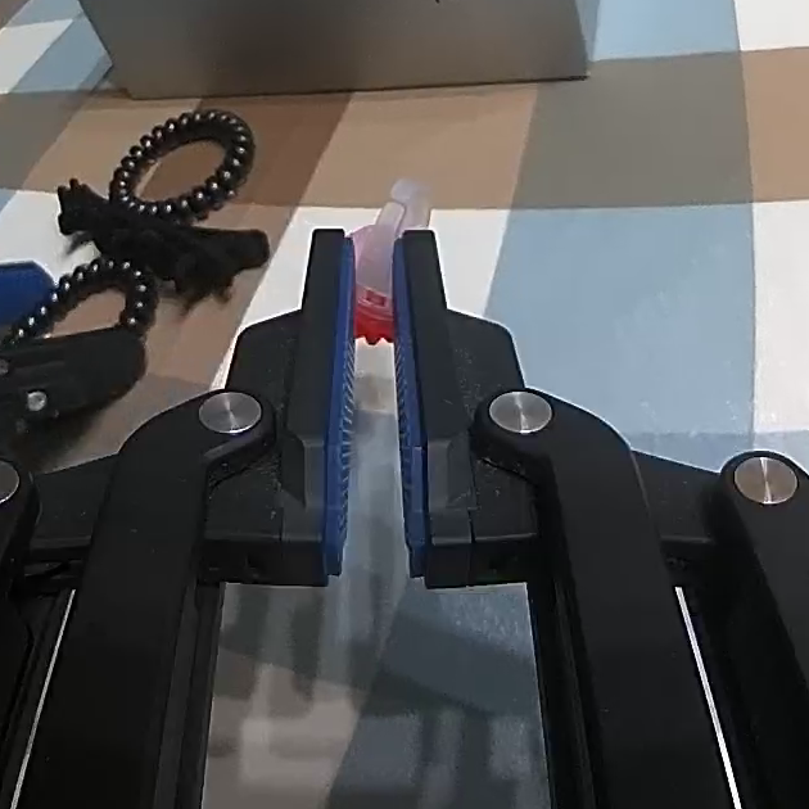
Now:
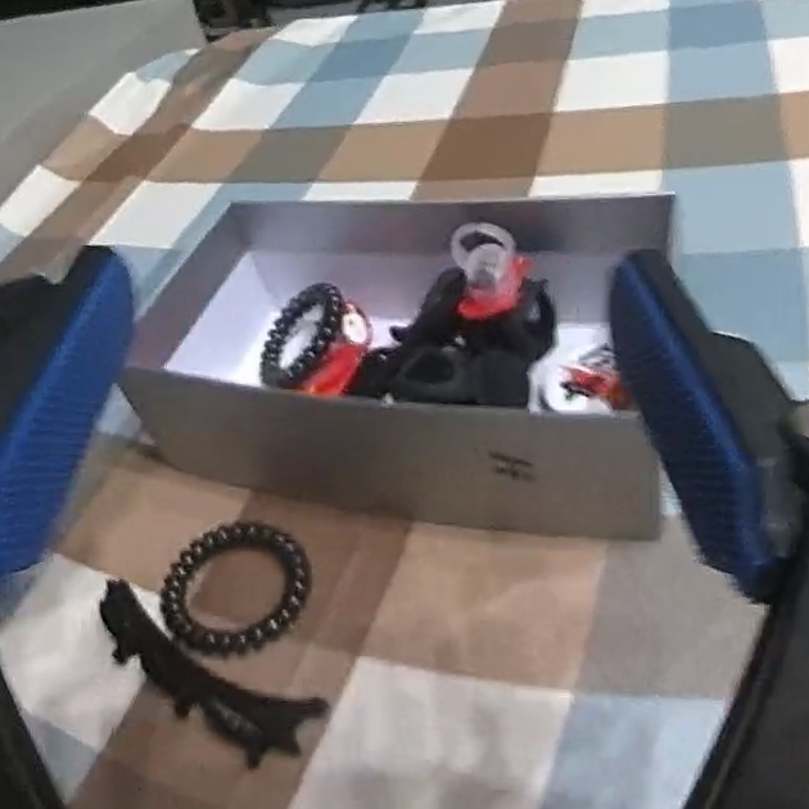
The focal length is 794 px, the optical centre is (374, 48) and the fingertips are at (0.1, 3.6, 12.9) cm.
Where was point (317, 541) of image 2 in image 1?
[261, 120]
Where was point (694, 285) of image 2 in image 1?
out of view
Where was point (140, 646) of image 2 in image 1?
[90, 225]
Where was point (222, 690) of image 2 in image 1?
[163, 241]
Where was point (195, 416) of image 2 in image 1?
[141, 2]
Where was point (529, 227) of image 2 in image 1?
out of view
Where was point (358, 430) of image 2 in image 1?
out of view
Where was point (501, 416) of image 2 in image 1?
out of view
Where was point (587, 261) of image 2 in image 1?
out of view
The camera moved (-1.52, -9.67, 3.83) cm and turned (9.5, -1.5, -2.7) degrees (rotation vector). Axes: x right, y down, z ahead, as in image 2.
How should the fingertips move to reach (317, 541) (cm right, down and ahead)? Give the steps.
In image 1: (261, 120)
Lens distortion: too large to triangulate
Estimated depth: about 23.0 cm
Right of the camera: about -1.9 cm
Down from the camera: about 16.6 cm
From the fingertips = (right, down, depth) - fingertips = (-1.9, 16.6, 23.0) - (0.1, 3.6, 12.9) = (-2.0, 13.0, 10.1) cm
Between the fingers? no
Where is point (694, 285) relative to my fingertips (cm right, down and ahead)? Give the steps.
In image 1: out of view, so can't triangulate
Estimated depth: about 29.2 cm
Right of the camera: about 12.9 cm
Down from the camera: about 9.6 cm
From the fingertips = (right, down, depth) - fingertips = (12.9, 9.6, 29.2) - (0.1, 3.6, 12.9) = (12.8, 6.0, 16.3) cm
Between the fingers? no
